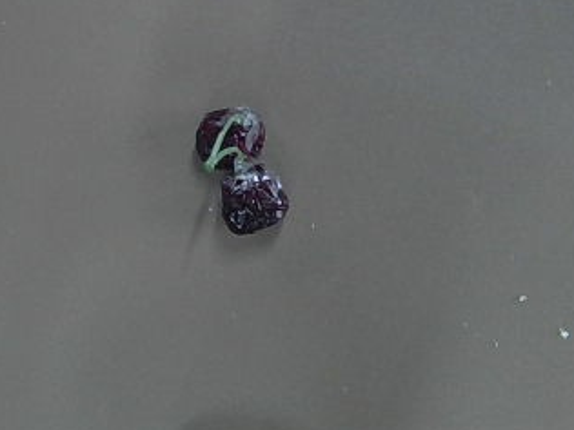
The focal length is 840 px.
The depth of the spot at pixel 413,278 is 337 mm.
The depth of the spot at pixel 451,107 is 334 mm.
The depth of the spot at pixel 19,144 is 346 mm.
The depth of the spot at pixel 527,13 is 330 mm.
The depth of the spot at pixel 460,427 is 337 mm.
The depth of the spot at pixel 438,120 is 334 mm.
